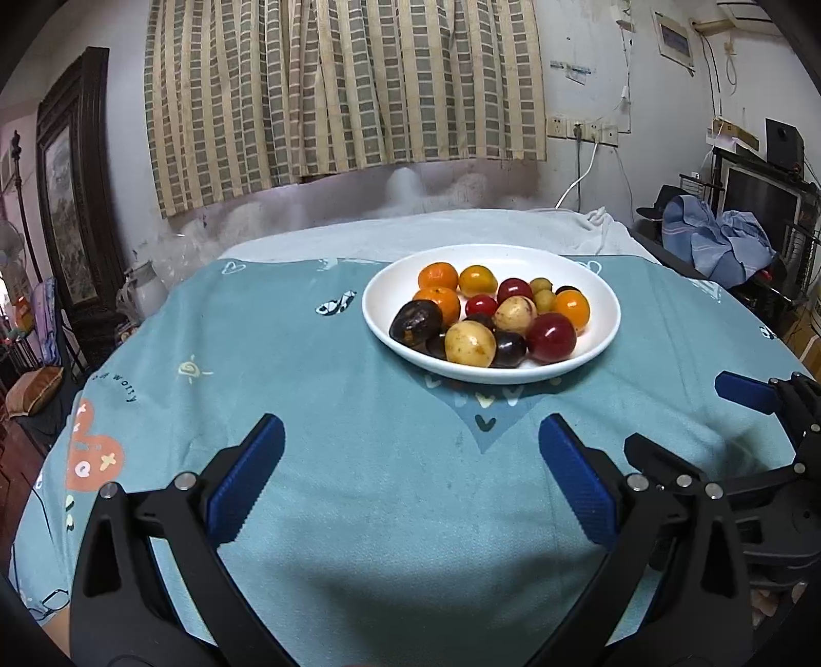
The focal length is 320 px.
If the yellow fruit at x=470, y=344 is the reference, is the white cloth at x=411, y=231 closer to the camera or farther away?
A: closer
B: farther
B
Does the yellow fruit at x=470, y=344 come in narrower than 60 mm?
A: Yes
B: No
A
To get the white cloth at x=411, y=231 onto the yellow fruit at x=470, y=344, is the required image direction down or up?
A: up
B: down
B
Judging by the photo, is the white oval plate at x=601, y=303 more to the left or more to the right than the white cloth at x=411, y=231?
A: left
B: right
B
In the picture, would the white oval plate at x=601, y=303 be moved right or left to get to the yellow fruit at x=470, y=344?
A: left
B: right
A
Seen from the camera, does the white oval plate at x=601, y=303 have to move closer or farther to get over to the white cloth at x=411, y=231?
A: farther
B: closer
A
